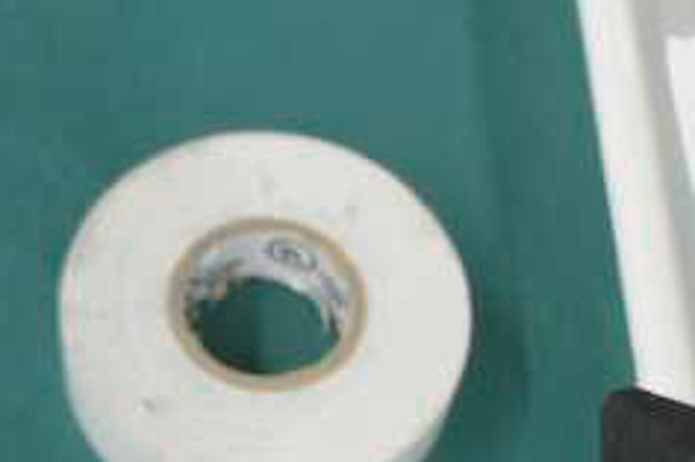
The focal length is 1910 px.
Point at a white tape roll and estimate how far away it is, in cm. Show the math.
Position in the image: (240, 451)
Edges: (60, 332), (469, 332)
Size in pixels = 469 - 60 = 409 px
Physical size ~ 7.3 cm
Depth = focal length * physical size / size in pixels = 1910 * 7.3 / 409 = 34.1 cm
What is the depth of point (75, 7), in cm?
39.0
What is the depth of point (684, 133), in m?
0.387
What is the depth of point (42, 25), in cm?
38.8
